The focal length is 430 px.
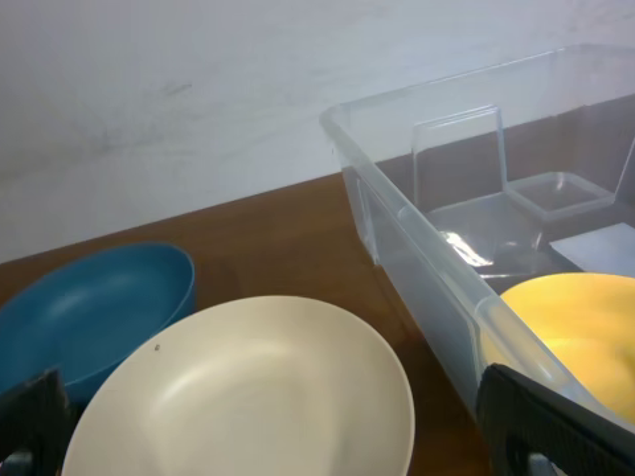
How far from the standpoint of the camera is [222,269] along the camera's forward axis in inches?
18.38

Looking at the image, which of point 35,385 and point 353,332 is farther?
point 353,332

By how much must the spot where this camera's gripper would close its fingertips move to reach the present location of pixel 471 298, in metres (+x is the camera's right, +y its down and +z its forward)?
(0.068, -0.011, 0.075)

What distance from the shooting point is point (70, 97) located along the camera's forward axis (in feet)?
1.645

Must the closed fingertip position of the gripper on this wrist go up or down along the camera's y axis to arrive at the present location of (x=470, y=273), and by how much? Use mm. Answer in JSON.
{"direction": "up", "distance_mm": 20}

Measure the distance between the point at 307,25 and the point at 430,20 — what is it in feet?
0.529

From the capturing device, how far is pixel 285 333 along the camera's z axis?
32.3 centimetres

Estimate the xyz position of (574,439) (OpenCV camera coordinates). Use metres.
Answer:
(0.040, 0.032, 0.070)

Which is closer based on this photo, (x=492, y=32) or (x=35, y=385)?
(x=35, y=385)

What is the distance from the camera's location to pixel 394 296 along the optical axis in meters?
0.382

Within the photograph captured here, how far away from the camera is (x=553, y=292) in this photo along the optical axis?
27.0cm

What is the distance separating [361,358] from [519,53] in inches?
20.85

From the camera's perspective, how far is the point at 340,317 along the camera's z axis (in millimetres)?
298

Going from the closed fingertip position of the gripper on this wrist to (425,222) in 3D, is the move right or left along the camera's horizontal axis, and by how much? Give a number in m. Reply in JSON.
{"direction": "right", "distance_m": 0.060}

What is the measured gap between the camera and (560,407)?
0.075 metres

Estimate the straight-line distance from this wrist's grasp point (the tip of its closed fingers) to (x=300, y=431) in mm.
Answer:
206

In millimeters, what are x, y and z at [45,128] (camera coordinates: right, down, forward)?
(-343, -138, 511)

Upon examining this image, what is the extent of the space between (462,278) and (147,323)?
0.324m

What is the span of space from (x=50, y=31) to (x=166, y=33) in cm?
13.0

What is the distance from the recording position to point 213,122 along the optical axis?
55.7 cm

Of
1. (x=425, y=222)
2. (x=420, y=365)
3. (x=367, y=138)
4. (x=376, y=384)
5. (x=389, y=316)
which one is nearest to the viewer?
(x=425, y=222)

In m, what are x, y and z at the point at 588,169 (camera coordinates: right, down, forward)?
(0.275, -0.070, 0.463)

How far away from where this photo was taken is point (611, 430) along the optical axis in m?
0.068

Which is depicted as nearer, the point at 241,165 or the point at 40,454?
the point at 40,454

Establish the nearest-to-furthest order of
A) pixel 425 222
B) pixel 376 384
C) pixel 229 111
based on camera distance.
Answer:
pixel 425 222
pixel 376 384
pixel 229 111

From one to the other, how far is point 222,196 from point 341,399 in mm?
394
